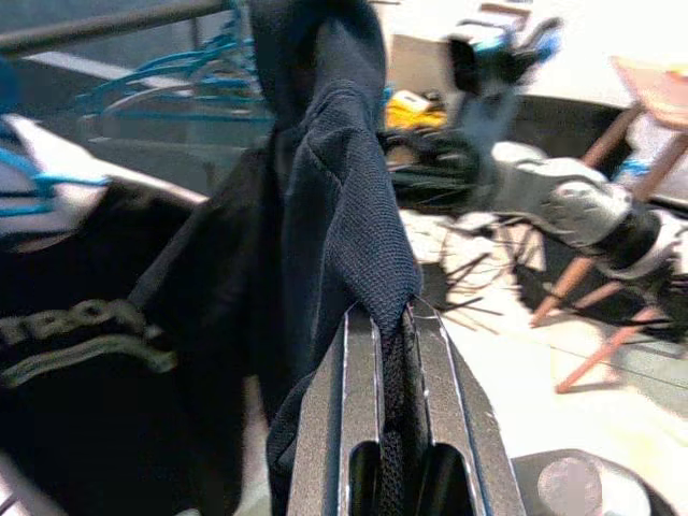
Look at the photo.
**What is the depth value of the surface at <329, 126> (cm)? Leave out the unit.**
13.4

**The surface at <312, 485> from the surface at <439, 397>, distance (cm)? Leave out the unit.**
2.4

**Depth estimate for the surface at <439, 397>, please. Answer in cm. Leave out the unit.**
7.2

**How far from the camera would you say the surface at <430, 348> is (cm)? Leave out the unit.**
8.0

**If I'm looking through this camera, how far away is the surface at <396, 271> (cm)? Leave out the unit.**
9.5

